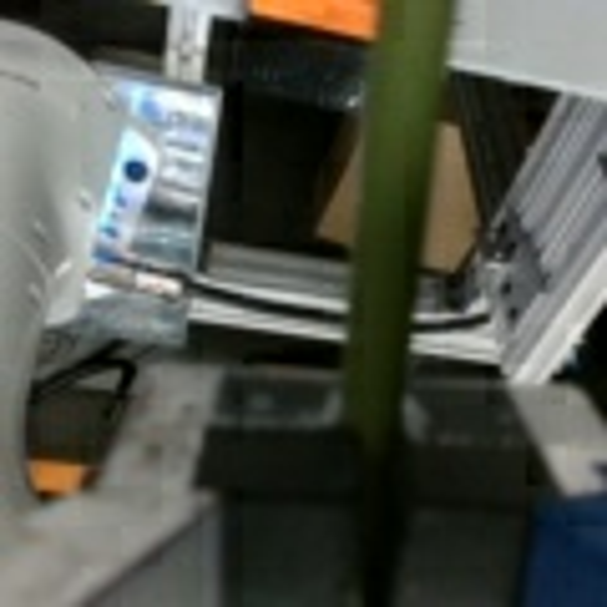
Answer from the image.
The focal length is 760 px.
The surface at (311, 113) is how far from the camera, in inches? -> about 61.8 in
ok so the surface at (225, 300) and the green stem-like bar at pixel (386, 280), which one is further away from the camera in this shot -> the surface at (225, 300)
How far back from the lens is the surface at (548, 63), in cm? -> about 34.8 cm
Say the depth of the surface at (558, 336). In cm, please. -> about 53.4 cm
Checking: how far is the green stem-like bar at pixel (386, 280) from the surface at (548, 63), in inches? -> about 12.7 in
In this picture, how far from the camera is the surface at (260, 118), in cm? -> about 157.3 cm
